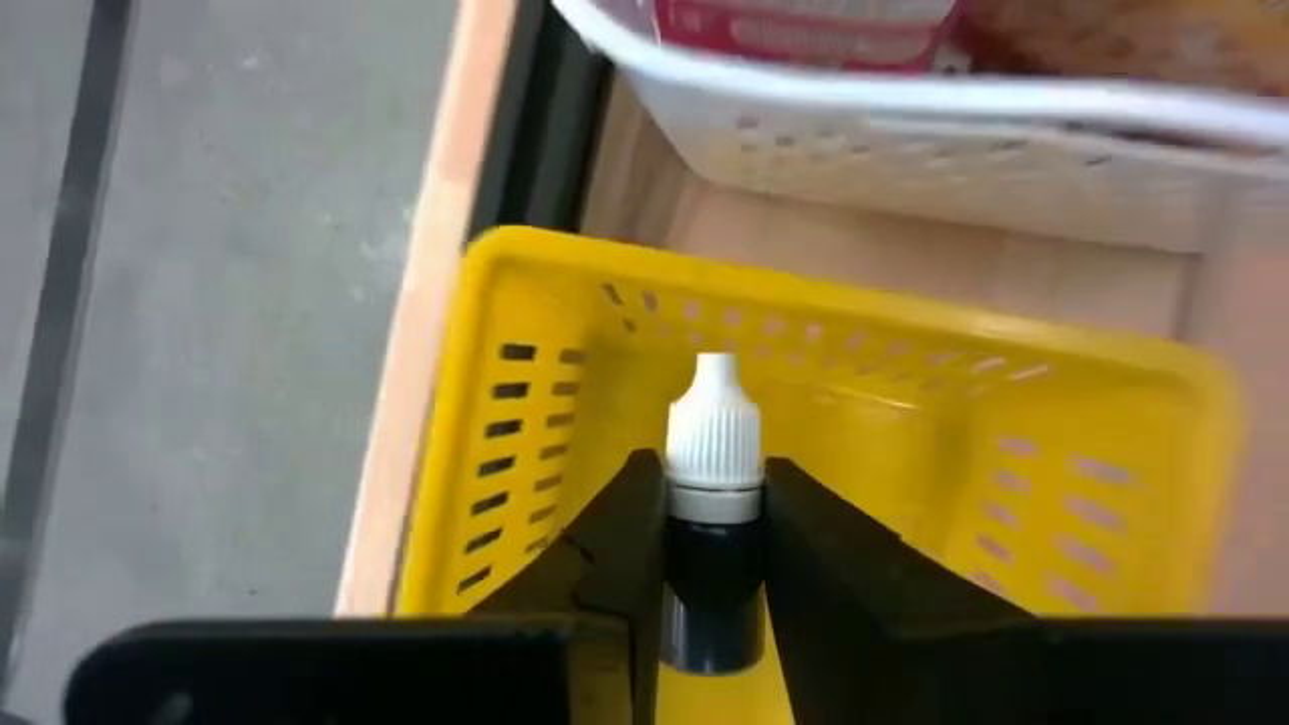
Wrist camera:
**Question:** Given the yellow bin and the white cap, return the one closer to the camera.
**Answer:** the white cap

**Question:** Ignore everything else; how wide is the white cap? Use mm.
**Answer:** 14 millimeters

**Question:** What would the white cap measure tip to tip? Use mm.
**Answer:** 26 millimeters

**Question:** What's the length of the vector from the yellow bin seen at <1022, 436> to the white cap seen at <713, 423>? Use mm.
**Answer:** 67 millimeters

